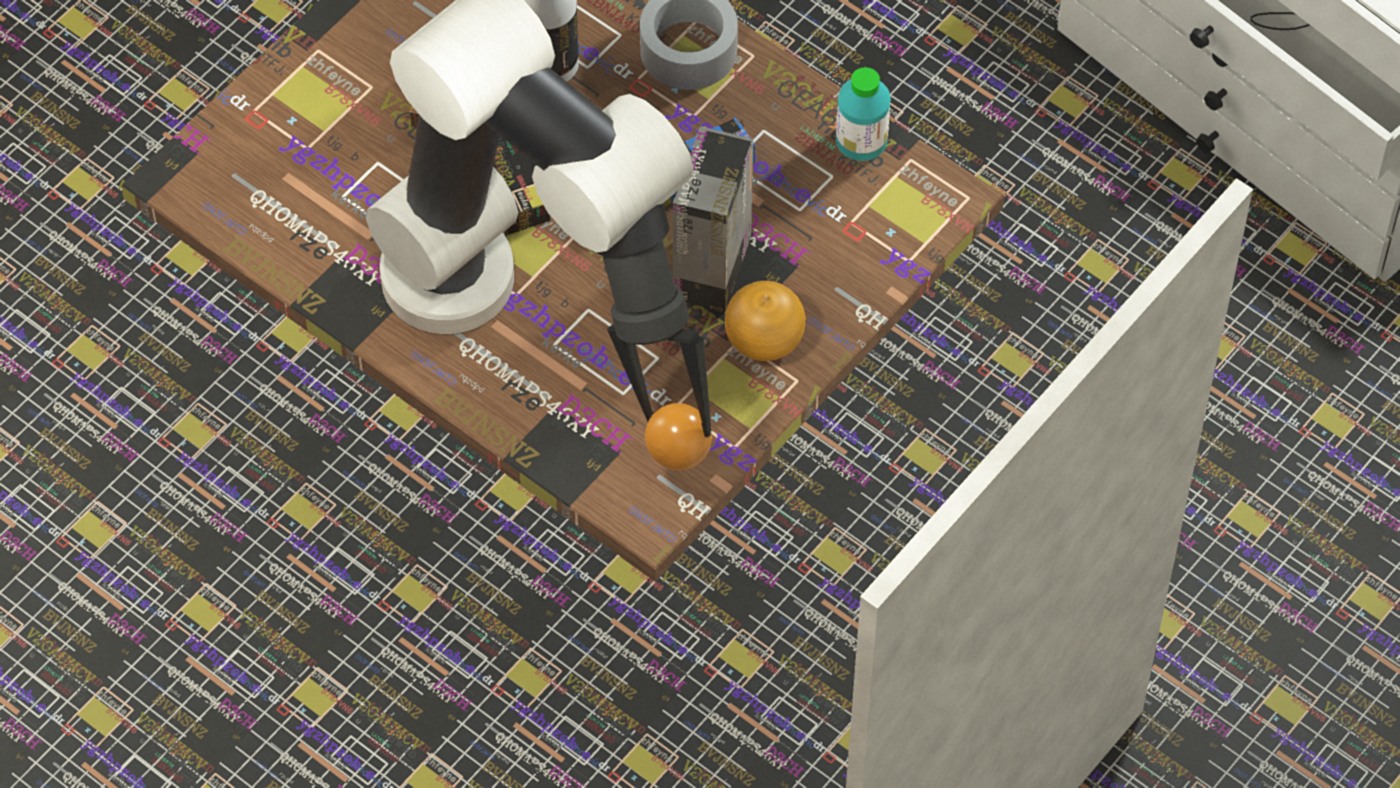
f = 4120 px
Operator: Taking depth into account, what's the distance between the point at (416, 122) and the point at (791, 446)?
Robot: 1.01 m
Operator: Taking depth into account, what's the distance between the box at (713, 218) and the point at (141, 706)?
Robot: 1.28 m
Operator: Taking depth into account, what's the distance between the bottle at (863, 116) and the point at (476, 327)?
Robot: 0.47 m
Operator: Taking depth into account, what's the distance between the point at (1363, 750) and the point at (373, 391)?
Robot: 1.34 m
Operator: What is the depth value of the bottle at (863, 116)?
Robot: 4.37 m
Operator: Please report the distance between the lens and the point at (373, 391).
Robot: 5.33 m
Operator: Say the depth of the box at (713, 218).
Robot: 4.19 m
